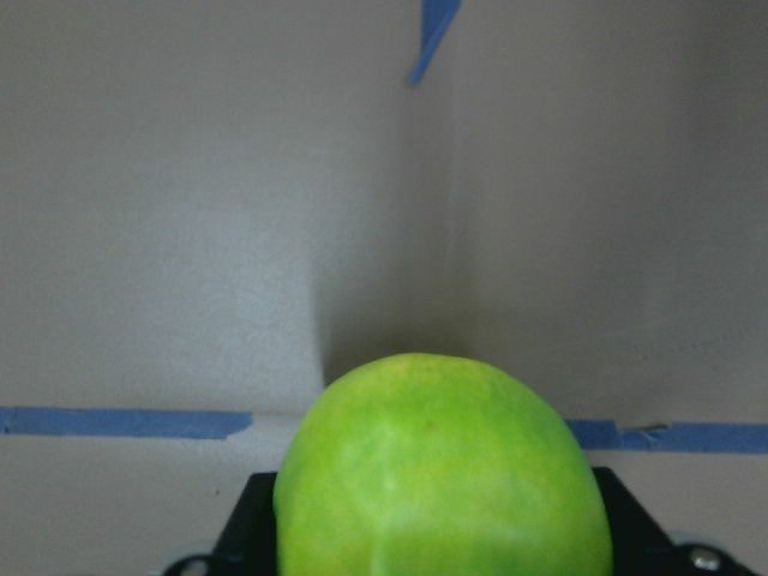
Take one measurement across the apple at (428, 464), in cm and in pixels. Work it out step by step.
True span ≈ 7.6 cm
Edges: (282, 464), (588, 464)
Span in pixels = 588 - 282 = 306 px
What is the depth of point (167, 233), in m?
0.160
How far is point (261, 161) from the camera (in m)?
0.152
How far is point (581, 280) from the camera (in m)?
0.154
